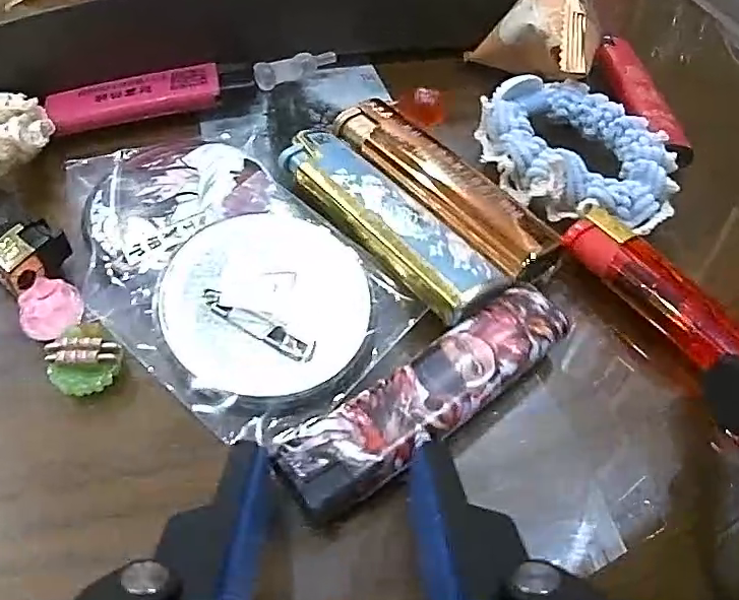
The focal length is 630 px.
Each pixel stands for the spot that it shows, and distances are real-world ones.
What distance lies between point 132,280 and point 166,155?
0.047m

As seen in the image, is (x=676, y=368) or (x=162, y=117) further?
(x=162, y=117)

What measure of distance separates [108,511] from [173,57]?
0.160 metres

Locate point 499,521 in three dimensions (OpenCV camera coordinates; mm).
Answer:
(21, 36, 96)

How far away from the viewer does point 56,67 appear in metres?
0.196

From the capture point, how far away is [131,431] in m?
0.138

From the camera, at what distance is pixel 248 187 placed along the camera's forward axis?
0.175 meters

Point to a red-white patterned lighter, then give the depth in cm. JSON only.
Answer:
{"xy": [429, 385], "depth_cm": 13.6}

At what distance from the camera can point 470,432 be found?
0.470 ft

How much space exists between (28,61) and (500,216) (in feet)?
0.565

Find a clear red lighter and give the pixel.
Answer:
(661, 289)

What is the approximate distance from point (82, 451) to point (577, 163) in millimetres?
155

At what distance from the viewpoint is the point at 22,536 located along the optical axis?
0.391 feet

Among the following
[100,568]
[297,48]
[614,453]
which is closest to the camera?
[100,568]

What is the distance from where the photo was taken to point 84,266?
159 millimetres

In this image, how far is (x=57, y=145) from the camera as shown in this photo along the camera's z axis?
20.0 cm

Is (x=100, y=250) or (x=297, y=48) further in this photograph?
(x=297, y=48)

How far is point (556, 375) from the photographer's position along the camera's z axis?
15.4cm

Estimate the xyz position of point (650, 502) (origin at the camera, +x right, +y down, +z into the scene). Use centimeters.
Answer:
(6.8, 4.8, 13.4)
